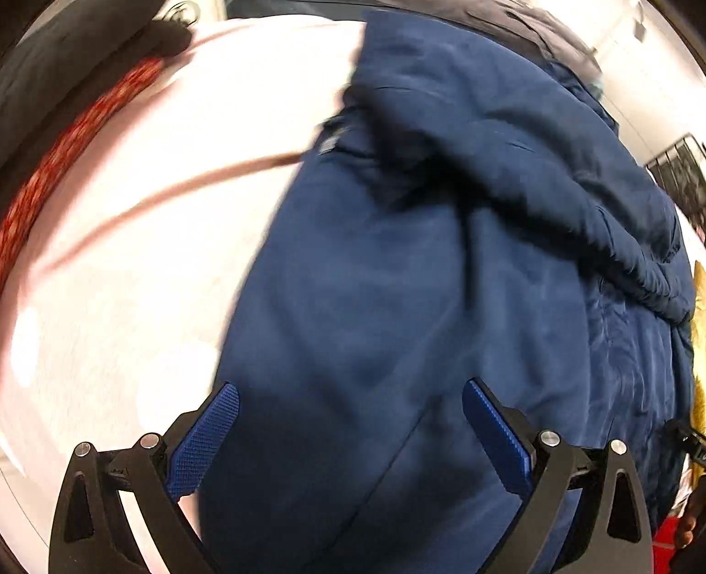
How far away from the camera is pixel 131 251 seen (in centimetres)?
15.2

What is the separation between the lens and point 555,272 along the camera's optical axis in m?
0.163

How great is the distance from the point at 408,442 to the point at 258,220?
0.159 meters

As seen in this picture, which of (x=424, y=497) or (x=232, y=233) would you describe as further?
(x=232, y=233)

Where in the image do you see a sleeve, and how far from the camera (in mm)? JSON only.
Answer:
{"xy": [557, 184], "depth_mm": 141}

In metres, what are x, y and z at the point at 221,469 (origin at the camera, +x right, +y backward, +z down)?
(-0.073, -0.117, 0.100)

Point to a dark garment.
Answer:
[54,70]

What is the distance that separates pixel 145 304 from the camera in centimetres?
14.7

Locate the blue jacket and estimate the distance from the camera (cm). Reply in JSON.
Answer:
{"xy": [443, 289], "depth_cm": 15.1}

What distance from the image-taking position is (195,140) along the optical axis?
176mm

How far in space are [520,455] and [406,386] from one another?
0.080 metres

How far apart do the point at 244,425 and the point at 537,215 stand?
0.695 ft

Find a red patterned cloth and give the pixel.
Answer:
(54, 175)

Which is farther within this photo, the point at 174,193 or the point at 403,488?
the point at 174,193

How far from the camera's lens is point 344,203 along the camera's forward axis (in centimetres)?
16.2

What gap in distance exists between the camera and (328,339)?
0.140 metres

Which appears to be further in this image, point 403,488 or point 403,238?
point 403,238

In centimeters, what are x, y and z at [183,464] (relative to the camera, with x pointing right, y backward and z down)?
(-5.1, -5.9, 5.3)

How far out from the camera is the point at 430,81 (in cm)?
14.4

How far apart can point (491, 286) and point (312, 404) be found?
0.118 metres

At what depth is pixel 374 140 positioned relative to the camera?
0.492ft
